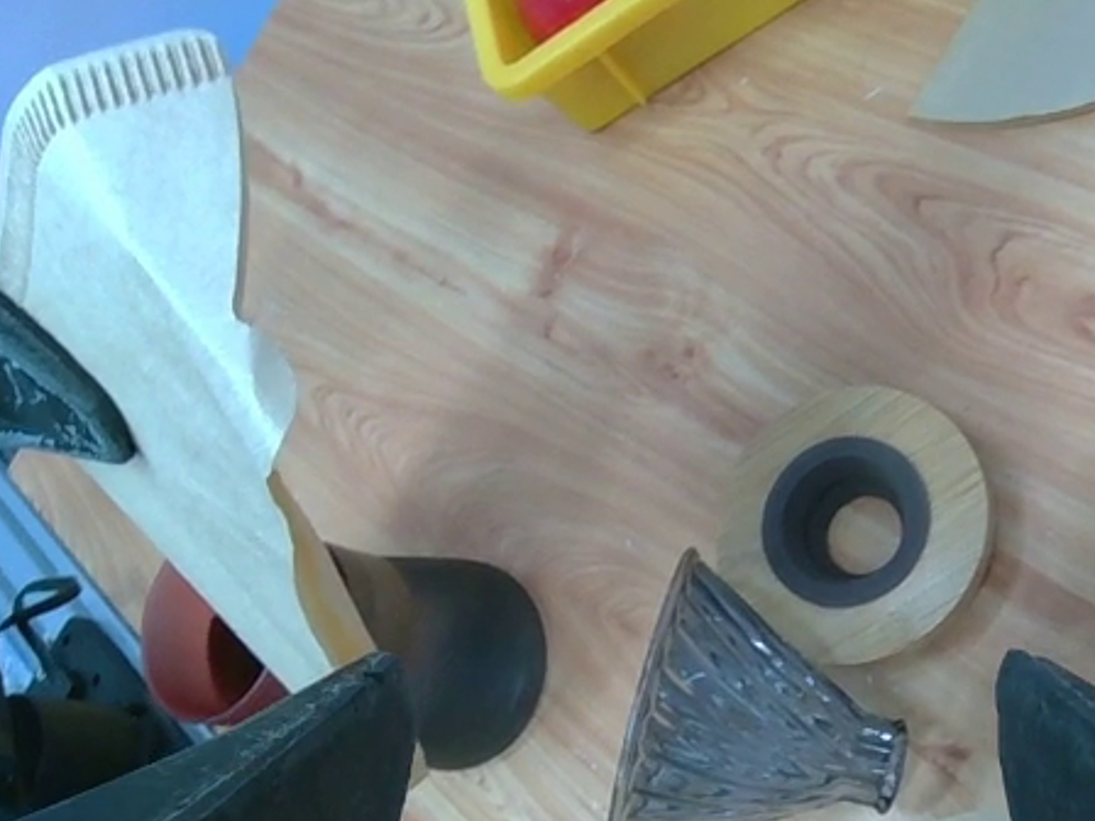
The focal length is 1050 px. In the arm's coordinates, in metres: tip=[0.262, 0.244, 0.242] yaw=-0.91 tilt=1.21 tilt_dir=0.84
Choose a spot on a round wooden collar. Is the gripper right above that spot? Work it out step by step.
Round wooden collar: pixel (864, 445)
Spot straight below the gripper: (999, 785)
Gap right in the image ≈ -0.032 m
Gap up in the image ≈ 0.116 m
Image right, in the arm's axes = (cos(yaw), sin(yaw)) = (cos(-0.91), sin(-0.91)) = (0.614, -0.790)
Image up, in the arm's axes = (-sin(yaw), cos(yaw)) = (0.790, 0.614)
Move = gap right * image right + gap up * image up = -0.032 * (0.614, -0.790) + 0.116 * (0.790, 0.614) = (0.072, 0.097) m
New position = tip + move = (0.262, 0.244) + (0.072, 0.097) = (0.334, 0.341) m
Length of the move = sqrt(0.072^2 + 0.097^2) = 0.121 m
Lined up (within 0.02 m)? 0.121 >= 0.02, so no
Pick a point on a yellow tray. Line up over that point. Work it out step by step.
Yellow tray: pixel (675, 18)
Spot straight below the gripper: (999, 785)
Gap right in the image ≈ -0.098 m
Gap up in the image ≈ 0.316 m
Image right, in the arm's axes = (cos(yaw), sin(yaw)) = (cos(-0.91), sin(-0.91)) = (0.614, -0.790)
Image up, in the arm's axes = (-sin(yaw), cos(yaw)) = (0.790, 0.614)
Move = gap right * image right + gap up * image up = -0.098 * (0.614, -0.790) + 0.316 * (0.790, 0.614) = (0.189, 0.271) m
New position = tip + move = (0.262, 0.244) + (0.189, 0.271) = (0.451, 0.515) m
Length of the move = sqrt(0.189^2 + 0.271^2) = 0.330 m
Lined up to begin with (within 0.02 m)? 0.330 >= 0.02, so no
